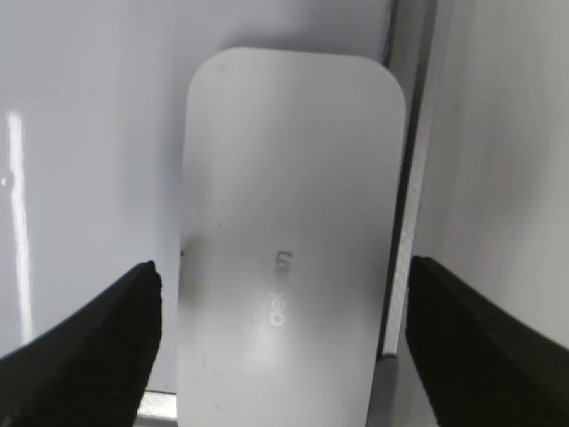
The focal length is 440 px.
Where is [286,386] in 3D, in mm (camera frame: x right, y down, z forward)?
(0, 62, 143)

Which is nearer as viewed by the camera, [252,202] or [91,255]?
[252,202]

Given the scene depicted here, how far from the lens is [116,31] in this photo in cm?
16.0

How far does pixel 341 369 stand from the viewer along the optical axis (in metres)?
0.143

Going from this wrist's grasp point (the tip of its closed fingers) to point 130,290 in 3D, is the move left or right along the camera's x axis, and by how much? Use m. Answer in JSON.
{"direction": "left", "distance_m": 0.034}

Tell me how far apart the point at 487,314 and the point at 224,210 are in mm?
76

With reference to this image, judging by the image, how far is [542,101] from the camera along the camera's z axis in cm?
16.6

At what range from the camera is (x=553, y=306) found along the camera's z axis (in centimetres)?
18.1

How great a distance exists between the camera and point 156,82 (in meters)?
0.163

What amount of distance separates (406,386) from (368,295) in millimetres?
77

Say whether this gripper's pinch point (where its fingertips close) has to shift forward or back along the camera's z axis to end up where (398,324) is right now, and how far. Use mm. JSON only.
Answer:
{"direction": "forward", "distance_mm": 52}

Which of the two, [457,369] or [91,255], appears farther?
[91,255]

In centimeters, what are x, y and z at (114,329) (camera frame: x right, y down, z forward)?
(-3.5, 2.7, 8.9)

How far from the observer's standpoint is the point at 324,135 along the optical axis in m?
0.129

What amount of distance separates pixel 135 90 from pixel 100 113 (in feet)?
0.054

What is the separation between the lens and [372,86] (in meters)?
0.127

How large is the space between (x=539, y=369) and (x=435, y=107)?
112 millimetres

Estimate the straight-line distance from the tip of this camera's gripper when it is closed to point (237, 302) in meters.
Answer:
0.022

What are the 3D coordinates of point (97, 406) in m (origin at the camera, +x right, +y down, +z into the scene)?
(-0.035, 0.038, 0.081)

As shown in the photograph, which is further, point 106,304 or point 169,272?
point 169,272

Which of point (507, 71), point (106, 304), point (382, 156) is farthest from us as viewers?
point (507, 71)

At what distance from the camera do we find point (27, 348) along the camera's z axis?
0.077 m

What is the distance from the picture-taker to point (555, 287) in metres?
0.179

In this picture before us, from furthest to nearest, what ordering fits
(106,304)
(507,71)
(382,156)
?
(507,71) > (382,156) > (106,304)

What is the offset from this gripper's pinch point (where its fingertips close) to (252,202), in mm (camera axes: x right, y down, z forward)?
(-9, -24, 11)

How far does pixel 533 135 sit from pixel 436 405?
0.114m
